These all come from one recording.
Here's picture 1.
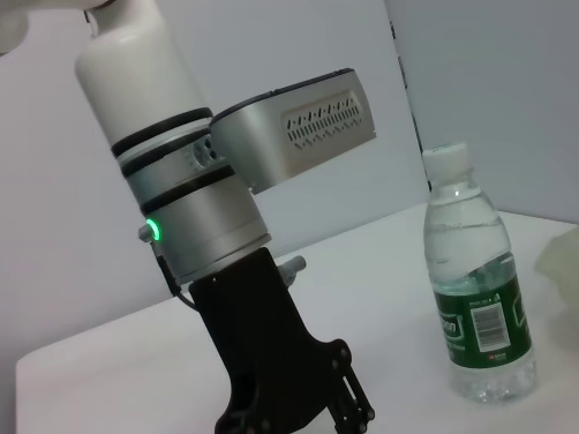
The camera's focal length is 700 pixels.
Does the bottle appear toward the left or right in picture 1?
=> right
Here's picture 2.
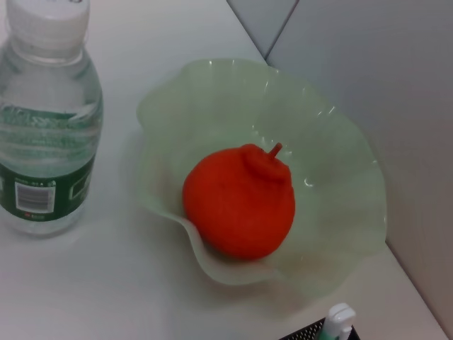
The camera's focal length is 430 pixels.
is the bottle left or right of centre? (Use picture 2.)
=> left
